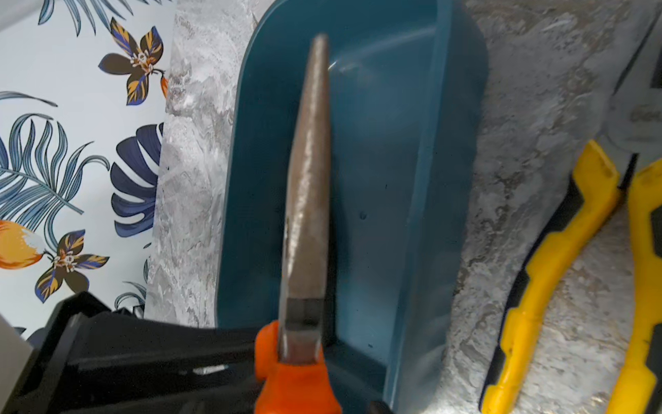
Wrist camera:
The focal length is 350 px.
Q1. What's the z-distance of the point at 512,95 from the camera? In mm, please. Write numbers in words.
A1. one hundred eighty-seven millimetres

Q2. Q: distance between the point at 236,286 and the point at 122,46? In mm, please. Write numbers in words.
A2. five hundred forty millimetres

Q3. distance camera the point at 122,46
In mm, please. Write numbers in words.
A3. five hundred seventy-nine millimetres

Q4. Given 400 millimetres, is the point at 501,137 nearer the camera than that?
A4. yes

Q5. Pick the nearer of the point at 317,360 and the point at 236,286.
A5. the point at 317,360

Q6. Less than 100 millimetres from the camera: is that where the point at 347,71 is?
A6. no

Q7. distance the point at 501,137 and the point at 317,360
In mm, please. Write numbers in words.
A7. one hundred fifty-one millimetres

Q8. What distance separates the point at 125,32 from the camera? In mm, please. Write numbers in words.
A8. five hundred seventy-nine millimetres

